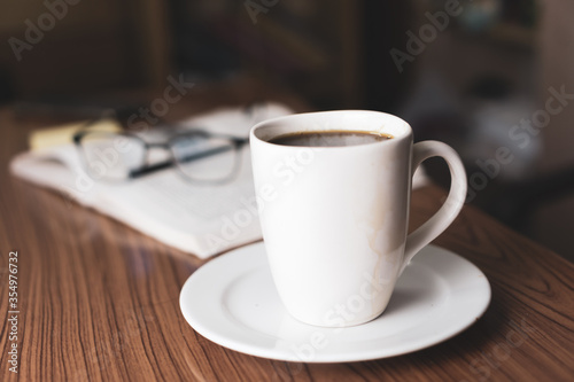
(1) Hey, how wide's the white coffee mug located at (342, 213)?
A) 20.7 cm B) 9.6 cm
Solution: B
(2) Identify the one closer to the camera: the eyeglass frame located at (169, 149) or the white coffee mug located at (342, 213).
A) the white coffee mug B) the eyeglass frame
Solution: A
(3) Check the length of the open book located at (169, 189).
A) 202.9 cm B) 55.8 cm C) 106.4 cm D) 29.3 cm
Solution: D
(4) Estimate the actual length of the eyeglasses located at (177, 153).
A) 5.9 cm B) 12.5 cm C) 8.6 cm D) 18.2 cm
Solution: B
